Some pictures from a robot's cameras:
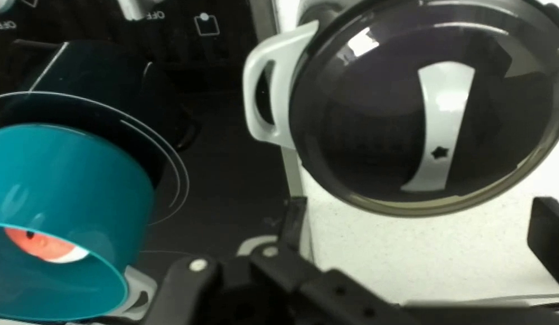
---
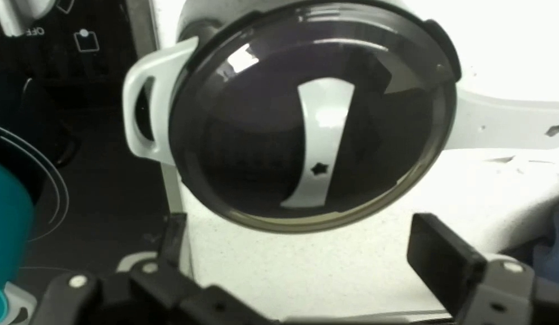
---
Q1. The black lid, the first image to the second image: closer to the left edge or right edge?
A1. left edge

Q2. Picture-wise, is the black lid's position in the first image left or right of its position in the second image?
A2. right

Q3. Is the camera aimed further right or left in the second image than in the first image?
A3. right

